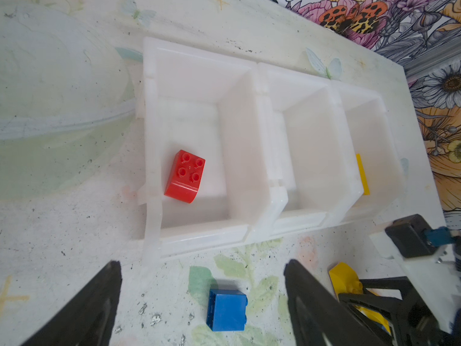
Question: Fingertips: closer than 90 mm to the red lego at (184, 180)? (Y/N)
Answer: N

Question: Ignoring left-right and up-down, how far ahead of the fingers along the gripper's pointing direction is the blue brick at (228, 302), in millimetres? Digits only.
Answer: 64

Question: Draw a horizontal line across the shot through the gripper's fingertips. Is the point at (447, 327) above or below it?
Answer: below

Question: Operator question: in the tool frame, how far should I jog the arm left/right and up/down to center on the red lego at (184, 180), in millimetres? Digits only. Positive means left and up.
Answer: 22, -30

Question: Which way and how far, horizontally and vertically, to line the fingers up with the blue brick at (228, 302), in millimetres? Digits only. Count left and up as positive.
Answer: -24, -133

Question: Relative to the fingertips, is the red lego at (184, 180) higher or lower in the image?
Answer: higher

